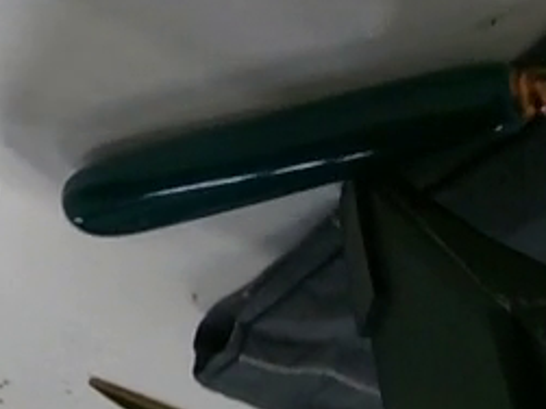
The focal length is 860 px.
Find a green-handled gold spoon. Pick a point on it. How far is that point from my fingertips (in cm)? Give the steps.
Where the fingertips would meet: at (160, 182), depth ≈ 14.9 cm
Green-handled gold spoon: at (212, 170), depth ≈ 14.4 cm
Forward = object depth - fingertip depth = 14.4 - 14.9 = -0.5 cm
Right of the fingertips ≈ 0.9 cm
Down from the fingertips ≈ -0.2 cm
Distance = √(forward² + right² + down²) = √((-0.5)² + 0.9² + (-0.2)²) = 1.0 cm
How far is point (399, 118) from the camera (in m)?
0.129
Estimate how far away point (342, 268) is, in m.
0.159
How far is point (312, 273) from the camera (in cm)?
16.4
